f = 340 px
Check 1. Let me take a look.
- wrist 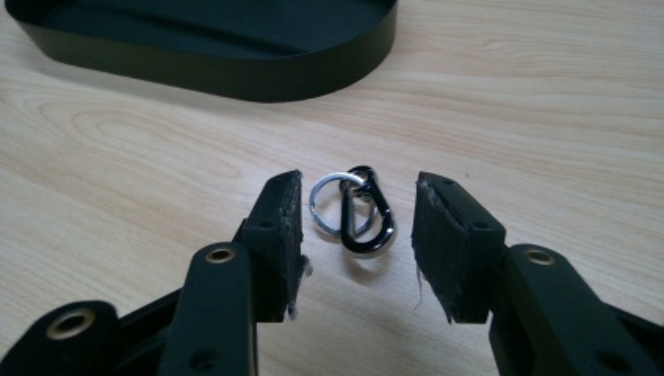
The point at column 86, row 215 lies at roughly 16.4 cm from the camera.
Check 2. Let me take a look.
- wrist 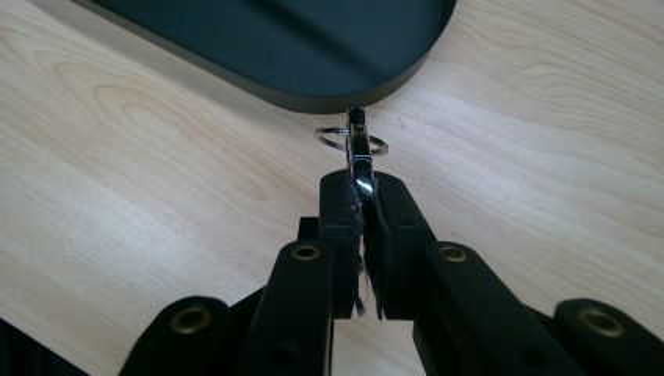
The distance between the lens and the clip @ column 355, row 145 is 9.7 cm.
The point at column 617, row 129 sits 20.2 cm from the camera.
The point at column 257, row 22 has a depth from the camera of 20.8 cm.
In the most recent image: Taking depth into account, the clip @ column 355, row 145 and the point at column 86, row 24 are 21.7 cm apart.
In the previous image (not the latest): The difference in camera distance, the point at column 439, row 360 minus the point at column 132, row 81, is -10.8 cm.
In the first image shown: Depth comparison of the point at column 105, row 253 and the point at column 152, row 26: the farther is the point at column 152, row 26.
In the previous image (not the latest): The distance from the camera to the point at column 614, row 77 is 19.5 cm.
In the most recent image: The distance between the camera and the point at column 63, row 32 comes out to 21.1 cm.
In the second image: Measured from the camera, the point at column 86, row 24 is 21.1 cm away.
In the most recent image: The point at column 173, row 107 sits 20.5 cm from the camera.
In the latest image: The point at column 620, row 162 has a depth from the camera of 20.0 cm.
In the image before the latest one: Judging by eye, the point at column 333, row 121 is 19.0 cm from the camera.
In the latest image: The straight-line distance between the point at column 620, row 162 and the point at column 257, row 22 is 23.3 cm.
